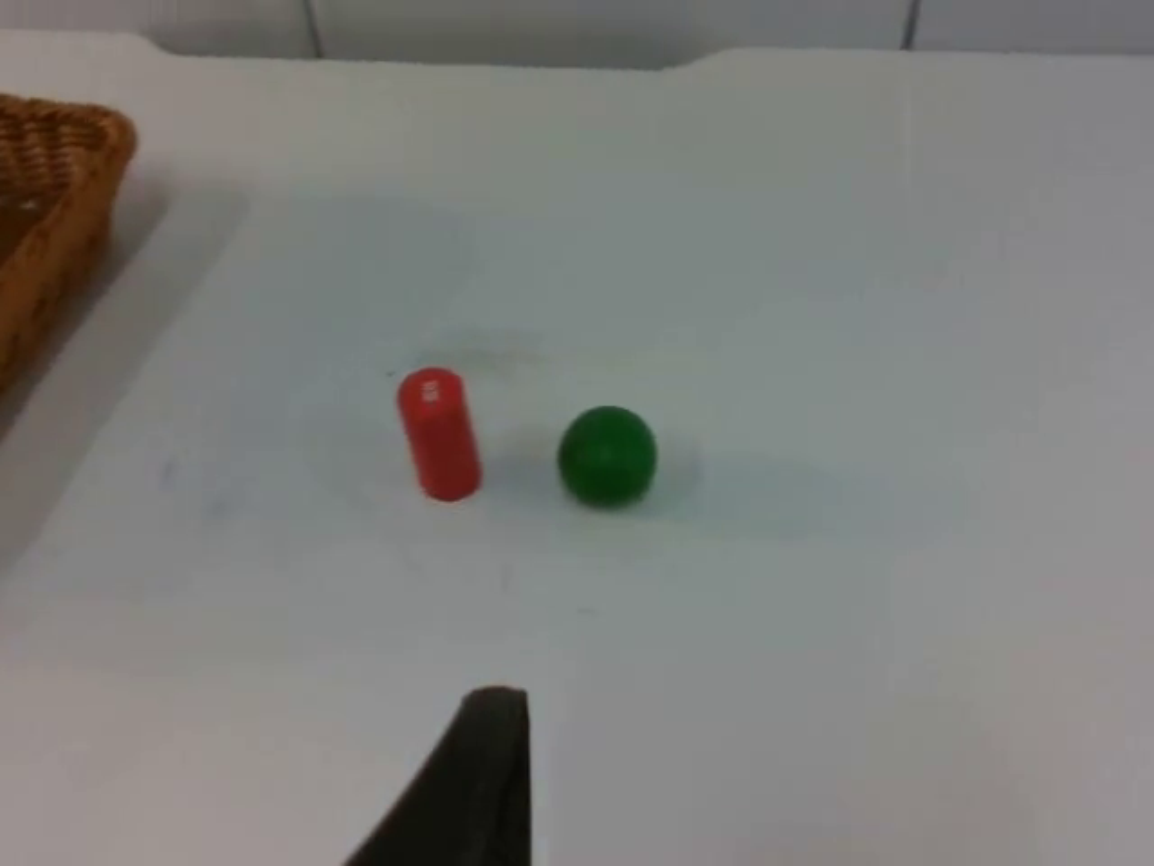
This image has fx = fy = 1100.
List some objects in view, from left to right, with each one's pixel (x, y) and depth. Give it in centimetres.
brown wicker basket: [62, 166], 61.2 cm
red cylinder: [431, 401], 45.2 cm
green ball: [606, 459], 46.0 cm

